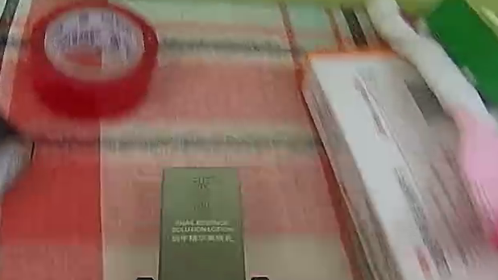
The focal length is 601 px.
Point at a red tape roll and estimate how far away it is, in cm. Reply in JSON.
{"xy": [95, 56], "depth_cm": 20.7}
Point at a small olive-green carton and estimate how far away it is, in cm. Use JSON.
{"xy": [202, 246], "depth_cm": 14.7}
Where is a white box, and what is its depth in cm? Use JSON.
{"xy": [406, 182], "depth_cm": 18.2}
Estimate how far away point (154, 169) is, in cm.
20.3
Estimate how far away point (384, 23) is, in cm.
23.9
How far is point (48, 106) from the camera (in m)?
0.211
